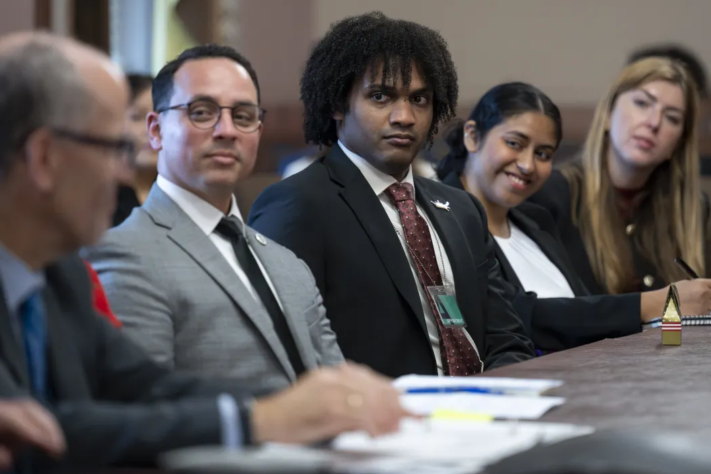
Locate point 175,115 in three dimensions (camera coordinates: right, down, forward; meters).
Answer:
(-0.34, -0.23, 4.39)

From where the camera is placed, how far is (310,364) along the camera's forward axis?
3981mm

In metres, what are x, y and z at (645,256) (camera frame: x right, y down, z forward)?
(0.92, 0.06, 7.28)

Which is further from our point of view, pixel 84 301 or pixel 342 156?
pixel 342 156

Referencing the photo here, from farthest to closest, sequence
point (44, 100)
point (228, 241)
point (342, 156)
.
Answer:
point (342, 156), point (228, 241), point (44, 100)

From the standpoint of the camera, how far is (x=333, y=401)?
237cm

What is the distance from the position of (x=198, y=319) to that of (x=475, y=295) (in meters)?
1.67

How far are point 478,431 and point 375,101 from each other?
292 centimetres

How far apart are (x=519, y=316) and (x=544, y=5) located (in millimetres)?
7343

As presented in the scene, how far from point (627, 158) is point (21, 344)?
508 centimetres

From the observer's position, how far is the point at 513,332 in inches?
217

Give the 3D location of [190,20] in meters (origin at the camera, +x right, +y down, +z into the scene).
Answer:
(-0.84, -1.10, 11.64)

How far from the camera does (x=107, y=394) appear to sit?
282 centimetres

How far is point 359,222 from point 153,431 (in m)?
2.79

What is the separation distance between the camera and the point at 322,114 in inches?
221

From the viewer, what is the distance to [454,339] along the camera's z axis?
16.4ft

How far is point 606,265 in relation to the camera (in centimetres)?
708

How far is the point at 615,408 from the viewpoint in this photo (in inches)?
115

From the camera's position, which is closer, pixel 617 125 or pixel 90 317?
pixel 90 317

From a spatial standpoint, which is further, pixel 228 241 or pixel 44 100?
pixel 228 241

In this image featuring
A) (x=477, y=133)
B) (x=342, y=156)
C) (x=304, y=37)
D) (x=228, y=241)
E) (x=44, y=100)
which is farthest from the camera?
(x=304, y=37)

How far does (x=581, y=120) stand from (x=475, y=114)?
592 centimetres

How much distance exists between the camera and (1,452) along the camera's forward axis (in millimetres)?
2026
